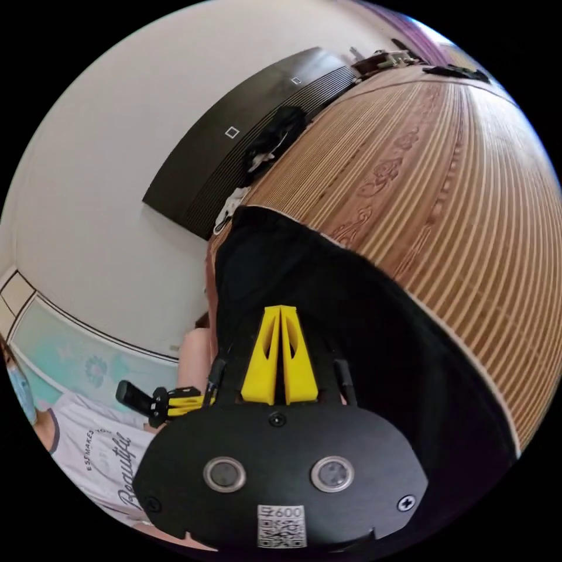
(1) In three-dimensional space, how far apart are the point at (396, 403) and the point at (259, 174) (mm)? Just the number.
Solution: 1326
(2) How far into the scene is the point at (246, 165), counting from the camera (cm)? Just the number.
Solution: 102.0
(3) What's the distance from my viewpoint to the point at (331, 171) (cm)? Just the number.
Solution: 37.7
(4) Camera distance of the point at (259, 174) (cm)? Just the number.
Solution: 101.7
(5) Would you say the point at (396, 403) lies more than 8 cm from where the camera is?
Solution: Yes.
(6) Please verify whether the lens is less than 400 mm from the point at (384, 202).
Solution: Yes.
